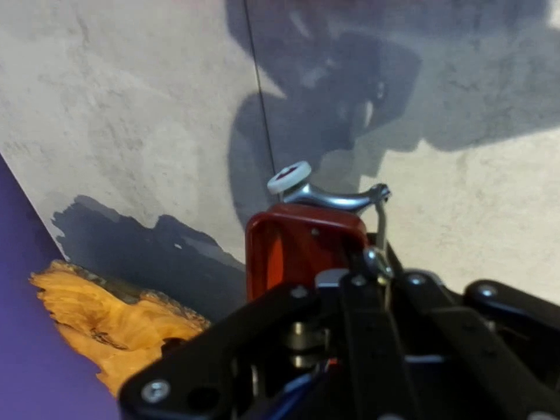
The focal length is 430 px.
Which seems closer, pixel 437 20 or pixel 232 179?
pixel 437 20

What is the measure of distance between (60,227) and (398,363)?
33.0 cm

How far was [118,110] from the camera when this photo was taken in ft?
0.796

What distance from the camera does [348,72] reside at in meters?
0.177

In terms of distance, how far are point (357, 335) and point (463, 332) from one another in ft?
0.078

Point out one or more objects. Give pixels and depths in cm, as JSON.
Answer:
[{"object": "toy car", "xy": [306, 233], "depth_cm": 15.8}]

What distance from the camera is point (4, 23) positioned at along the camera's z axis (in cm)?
23.6

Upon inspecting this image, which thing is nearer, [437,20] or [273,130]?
[437,20]

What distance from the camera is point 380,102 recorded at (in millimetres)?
180

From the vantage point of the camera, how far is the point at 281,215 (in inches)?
6.03

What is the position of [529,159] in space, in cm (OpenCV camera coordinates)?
(10.0, -2.0, 17.0)

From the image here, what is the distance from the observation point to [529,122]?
162 mm

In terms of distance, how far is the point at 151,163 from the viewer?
10.20 inches

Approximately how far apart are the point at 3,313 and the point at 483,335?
14.26 inches

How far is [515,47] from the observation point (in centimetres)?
14.9

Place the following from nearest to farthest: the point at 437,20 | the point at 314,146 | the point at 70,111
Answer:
1. the point at 437,20
2. the point at 314,146
3. the point at 70,111

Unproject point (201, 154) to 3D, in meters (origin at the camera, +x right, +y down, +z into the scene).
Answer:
(-0.043, -0.031, 0.238)

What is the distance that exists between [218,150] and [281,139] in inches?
1.56
